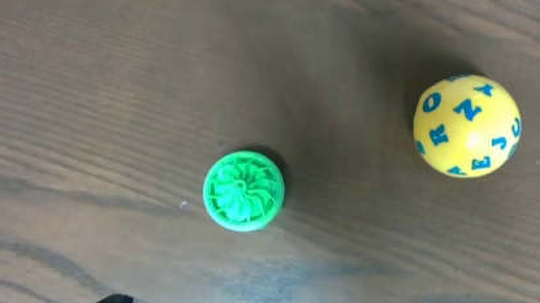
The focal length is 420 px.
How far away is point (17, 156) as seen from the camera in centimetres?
32.4

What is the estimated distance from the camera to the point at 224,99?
31.7 centimetres

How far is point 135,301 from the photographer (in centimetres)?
29.1

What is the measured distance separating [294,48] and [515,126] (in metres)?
0.165

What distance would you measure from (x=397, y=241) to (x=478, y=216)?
0.196 ft

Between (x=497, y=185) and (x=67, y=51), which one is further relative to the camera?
(x=67, y=51)

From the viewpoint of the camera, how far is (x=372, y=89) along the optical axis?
1.003 ft

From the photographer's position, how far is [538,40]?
11.80 inches

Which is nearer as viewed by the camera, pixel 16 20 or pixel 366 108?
pixel 366 108

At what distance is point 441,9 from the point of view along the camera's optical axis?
1.031ft

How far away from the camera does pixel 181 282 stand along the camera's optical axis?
29.0 centimetres

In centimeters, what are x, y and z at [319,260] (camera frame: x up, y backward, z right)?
(-7.4, -28.2, 3.4)

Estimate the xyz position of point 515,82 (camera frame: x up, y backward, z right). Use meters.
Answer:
(0.052, -0.294, 0.183)

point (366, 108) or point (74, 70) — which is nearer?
point (366, 108)

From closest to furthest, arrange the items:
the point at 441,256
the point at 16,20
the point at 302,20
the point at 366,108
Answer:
the point at 441,256 → the point at 366,108 → the point at 302,20 → the point at 16,20

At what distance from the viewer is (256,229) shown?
292mm

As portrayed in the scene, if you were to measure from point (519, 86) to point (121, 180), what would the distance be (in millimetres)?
296

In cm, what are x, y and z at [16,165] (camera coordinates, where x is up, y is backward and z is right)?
(-1.1, -32.3, -17.6)

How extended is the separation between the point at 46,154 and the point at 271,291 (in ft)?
0.612

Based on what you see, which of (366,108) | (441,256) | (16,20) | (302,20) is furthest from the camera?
(16,20)

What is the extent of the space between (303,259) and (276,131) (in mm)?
92

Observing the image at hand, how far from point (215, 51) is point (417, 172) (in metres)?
0.173

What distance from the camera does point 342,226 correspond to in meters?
0.285
